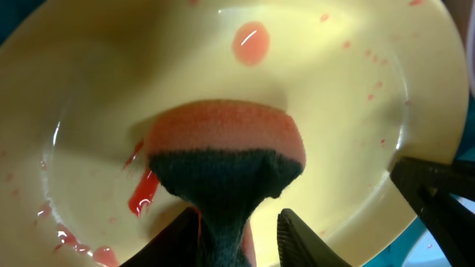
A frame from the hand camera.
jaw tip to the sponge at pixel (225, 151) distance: 3cm.
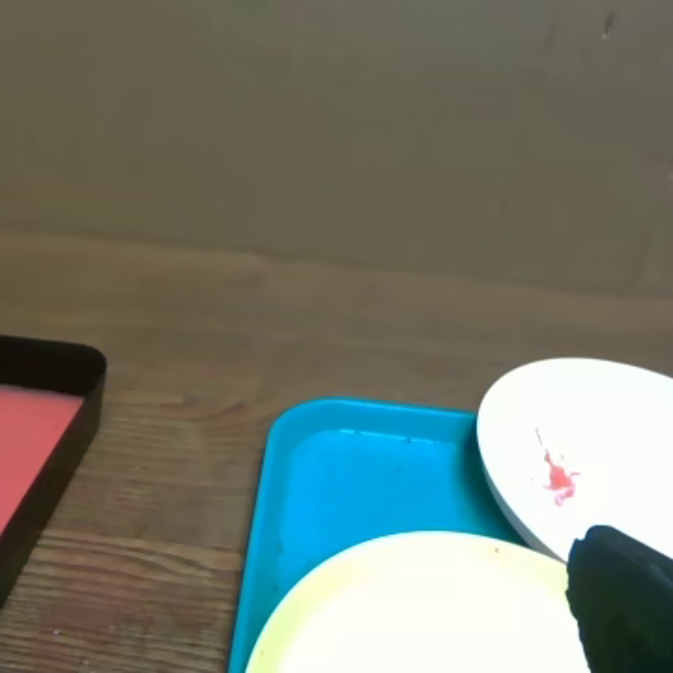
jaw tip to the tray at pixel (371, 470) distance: 26cm.
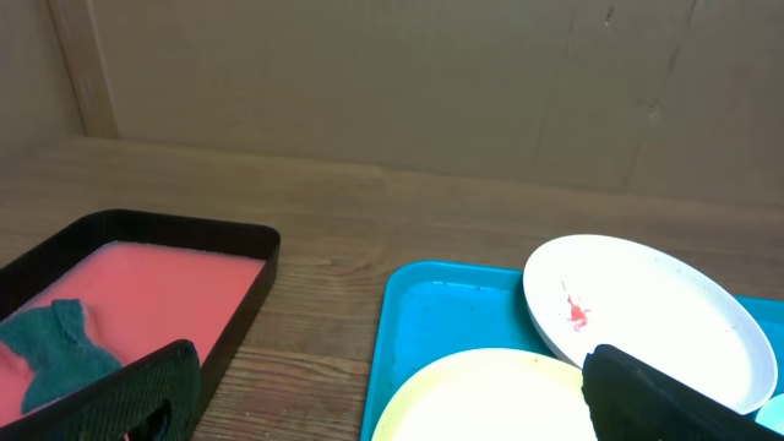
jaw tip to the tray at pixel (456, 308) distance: 26cm.
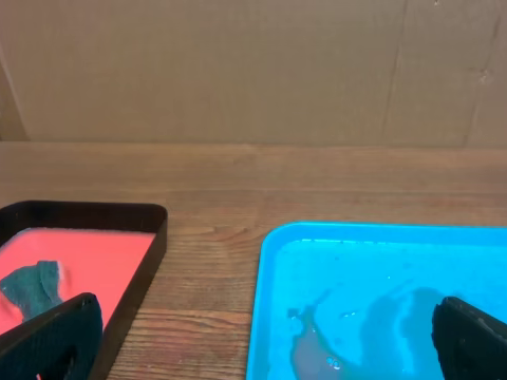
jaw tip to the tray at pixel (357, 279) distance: 25cm.
